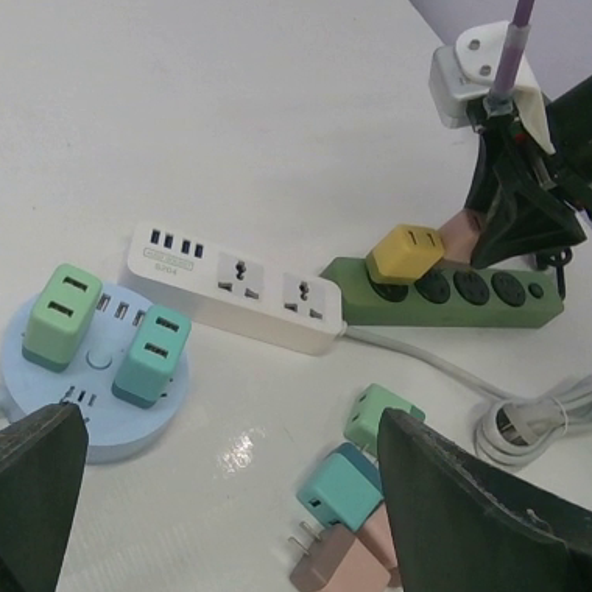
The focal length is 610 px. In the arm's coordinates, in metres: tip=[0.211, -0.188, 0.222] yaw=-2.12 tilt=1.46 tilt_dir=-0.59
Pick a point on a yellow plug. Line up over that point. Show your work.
Yellow plug: pixel (408, 250)
Going straight down, the gripper lands at: (83, 579)
Error right in the image ≈ 0.183 m
Error up in the image ≈ 0.228 m
Image right, in the arm's axes = (cos(yaw), sin(yaw)) = (cos(-2.12), sin(-2.12)) = (-0.522, -0.853)
Image up, in the arm's axes = (-sin(yaw), cos(yaw)) = (0.853, -0.522)
Move = error right * image right + error up * image up = 0.183 * (-0.522, -0.853) + 0.228 * (0.853, -0.522) = (0.099, -0.275) m
Goal = tip + move = (0.211, -0.188) + (0.099, -0.275) = (0.310, -0.463) m
Distance to move = sqrt(0.099^2 + (-0.275)^2) = 0.292 m
Lined up before moving (within 0.02 m)? 0.292 >= 0.02, so no
